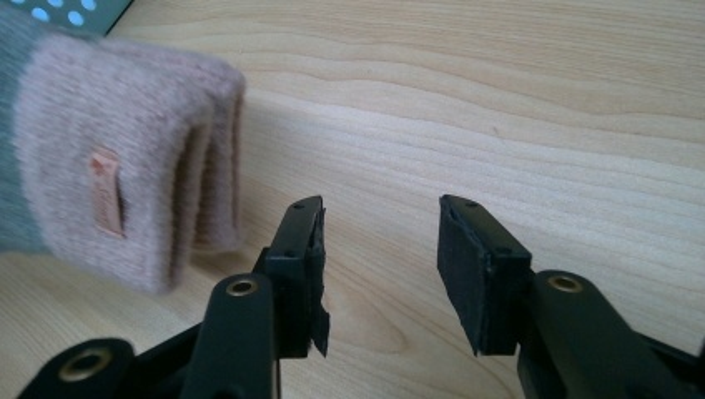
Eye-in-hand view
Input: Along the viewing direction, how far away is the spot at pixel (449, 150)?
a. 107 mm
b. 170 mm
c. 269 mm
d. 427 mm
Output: b
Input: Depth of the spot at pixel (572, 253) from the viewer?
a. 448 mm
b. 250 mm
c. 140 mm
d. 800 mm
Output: c
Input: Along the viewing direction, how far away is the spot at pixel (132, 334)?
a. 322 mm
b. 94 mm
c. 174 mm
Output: c
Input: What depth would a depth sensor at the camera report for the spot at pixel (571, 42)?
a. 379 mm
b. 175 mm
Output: b
